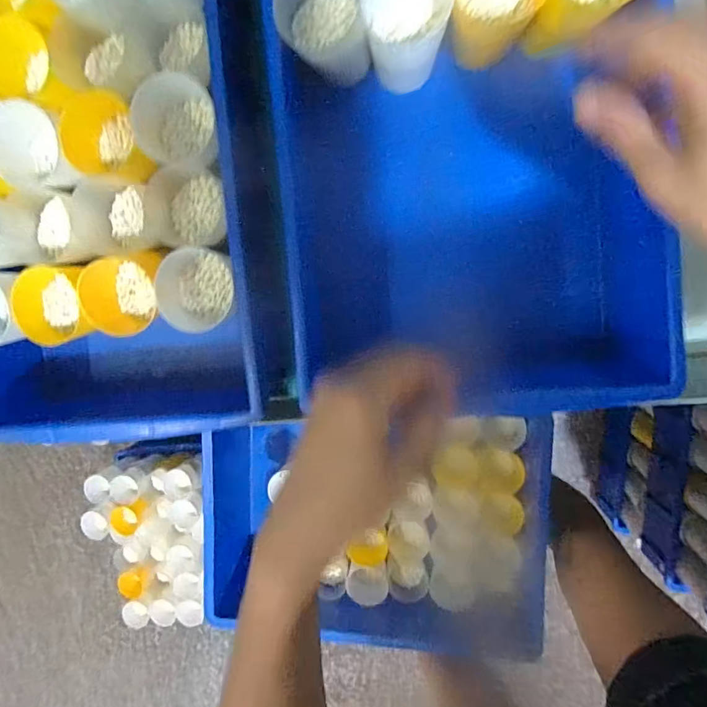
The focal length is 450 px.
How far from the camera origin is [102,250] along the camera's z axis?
0.36 m

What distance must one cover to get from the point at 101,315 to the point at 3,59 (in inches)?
8.85

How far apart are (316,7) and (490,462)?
60.3 cm

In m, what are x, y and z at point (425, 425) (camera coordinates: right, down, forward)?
(0.038, 0.037, 0.245)

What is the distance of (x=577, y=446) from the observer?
3.550 ft

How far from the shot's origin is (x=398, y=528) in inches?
28.67

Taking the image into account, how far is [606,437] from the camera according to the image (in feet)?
3.37

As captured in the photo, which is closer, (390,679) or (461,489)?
(461,489)

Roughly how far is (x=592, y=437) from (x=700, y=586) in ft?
1.15

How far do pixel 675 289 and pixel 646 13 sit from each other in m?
0.19

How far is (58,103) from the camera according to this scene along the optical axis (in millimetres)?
324

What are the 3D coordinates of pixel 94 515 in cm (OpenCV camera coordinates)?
(-53.8, 33.2, 93.9)

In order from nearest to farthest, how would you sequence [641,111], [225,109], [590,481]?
[641,111] < [225,109] < [590,481]

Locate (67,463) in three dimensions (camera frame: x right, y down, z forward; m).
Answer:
(-0.752, 0.283, 1.174)

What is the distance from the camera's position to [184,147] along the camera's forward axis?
1.148 ft

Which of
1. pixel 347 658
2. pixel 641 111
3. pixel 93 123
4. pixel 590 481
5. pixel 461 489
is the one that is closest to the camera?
pixel 641 111

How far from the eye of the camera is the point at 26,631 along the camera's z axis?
123.3cm

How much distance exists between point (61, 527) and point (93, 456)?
9.28 inches

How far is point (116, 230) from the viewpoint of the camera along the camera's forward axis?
1.217 feet

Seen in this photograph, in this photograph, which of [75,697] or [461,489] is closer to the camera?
[461,489]

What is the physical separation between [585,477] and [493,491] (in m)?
0.50

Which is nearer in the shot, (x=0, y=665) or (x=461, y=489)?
(x=461, y=489)

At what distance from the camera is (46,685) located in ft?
4.10
